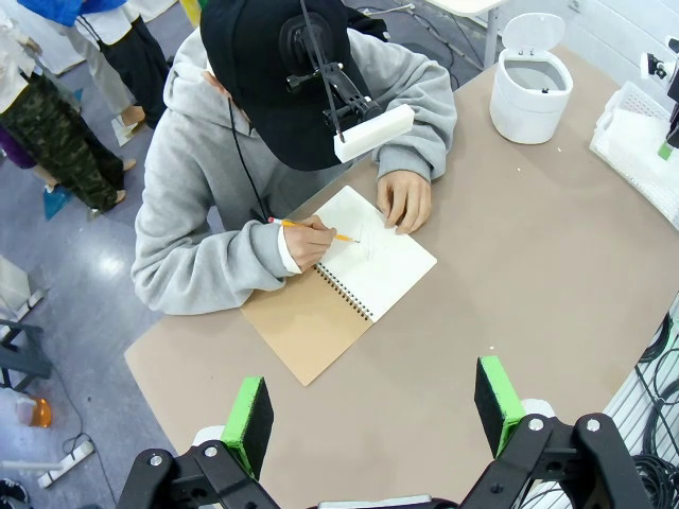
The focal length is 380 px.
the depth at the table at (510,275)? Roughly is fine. ~56 centimeters.
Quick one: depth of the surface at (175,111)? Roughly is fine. ~54 centimeters.
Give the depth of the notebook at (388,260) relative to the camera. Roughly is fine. ~60 centimeters.
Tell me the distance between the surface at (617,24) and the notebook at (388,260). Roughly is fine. ~179 centimeters.
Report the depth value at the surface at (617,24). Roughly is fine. ~121 centimeters.
